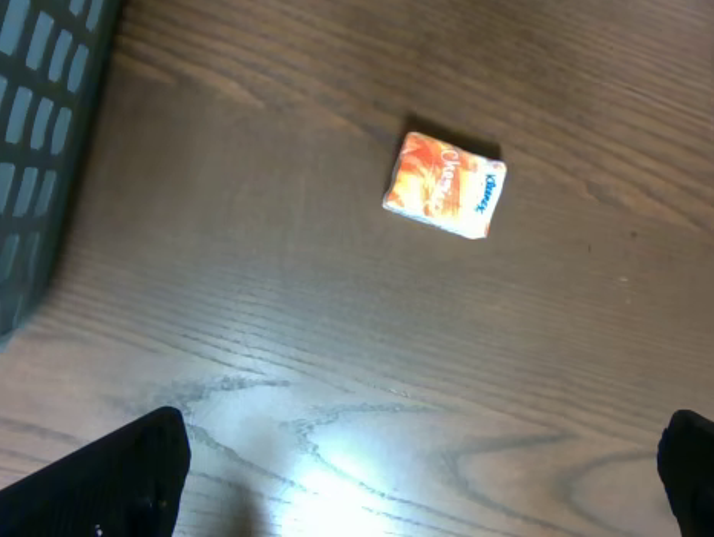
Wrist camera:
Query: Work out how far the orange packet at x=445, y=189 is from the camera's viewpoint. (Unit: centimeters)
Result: about 33.4 cm
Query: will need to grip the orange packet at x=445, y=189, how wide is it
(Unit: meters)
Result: about 0.072 m
